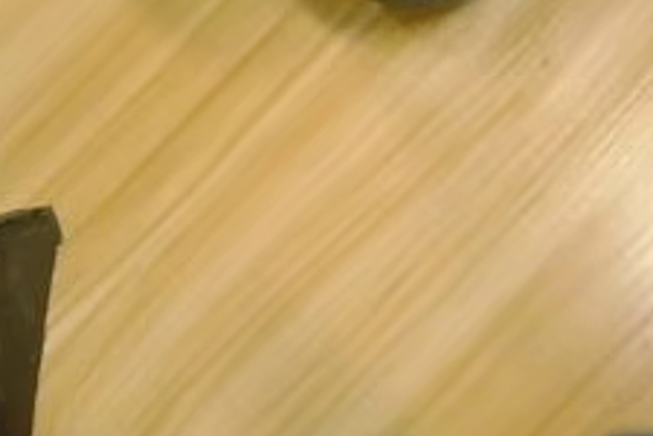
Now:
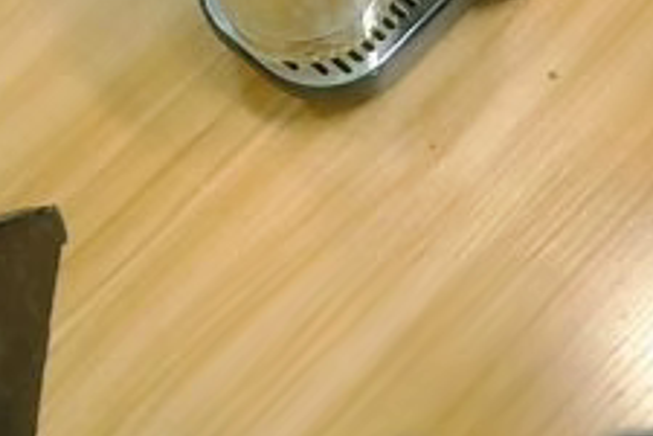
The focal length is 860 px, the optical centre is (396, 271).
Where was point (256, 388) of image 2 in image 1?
[333, 365]
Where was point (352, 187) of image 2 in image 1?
[447, 116]
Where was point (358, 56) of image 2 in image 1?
out of view
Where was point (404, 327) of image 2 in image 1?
[512, 293]
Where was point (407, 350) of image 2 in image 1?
[516, 322]
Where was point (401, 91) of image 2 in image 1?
out of view
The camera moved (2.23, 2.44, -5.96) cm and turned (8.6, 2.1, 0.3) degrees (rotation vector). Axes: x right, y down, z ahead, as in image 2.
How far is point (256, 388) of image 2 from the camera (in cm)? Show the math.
Match in image 1: (333, 365)
Lens distortion: small
Without the rotation = (333, 365) rotated by (-8.6, -2.1, -0.3) degrees = (300, 500)
Disparity in y = 500 - 388 = 112 px
Pixels from centre = 500 - 271 = 229 px
Depth = (focal length * move down - pixels from centre * move ahead) / disparity = (860 * 2.44 - 229 * (-5.96)) / 112 = (2098.4 - (-1364.84)) / 112 = 3463.24 / 112 = 30.9 cm
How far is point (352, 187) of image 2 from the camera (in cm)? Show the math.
Match in image 1: (447, 116)
Lens distortion: small
Without the rotation = (447, 116) rotated by (-8.6, -2.1, -0.3) degrees = (414, 247)
Disparity in x = 414 - 352 = 62 px
Pixels from centre = 414 - 396 = 18 px
Depth = (focal length * move right - pixels from centre * move ahead) / disparity = (860 * 2.23 - 18 * (-5.96)) / 62 = (1917.8 - (-107.28)) / 62 = 2025.08 / 62 = 32.7 cm
